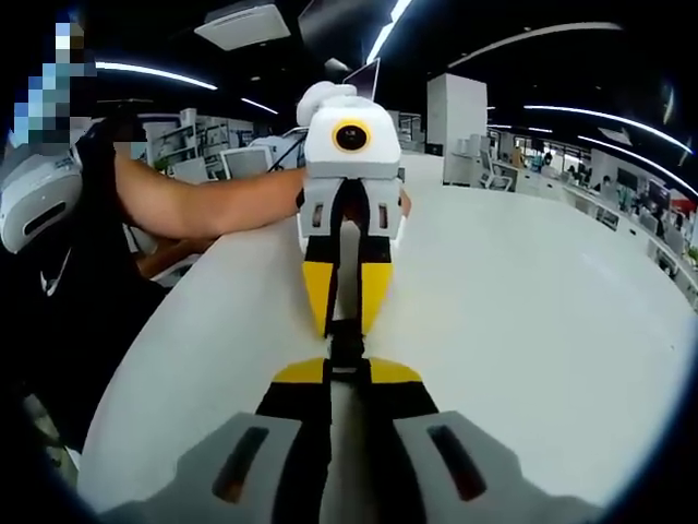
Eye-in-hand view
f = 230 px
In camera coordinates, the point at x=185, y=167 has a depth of eighty-one inches.
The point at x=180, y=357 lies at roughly five inches from the camera.
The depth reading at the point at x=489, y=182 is one hundred seven inches.
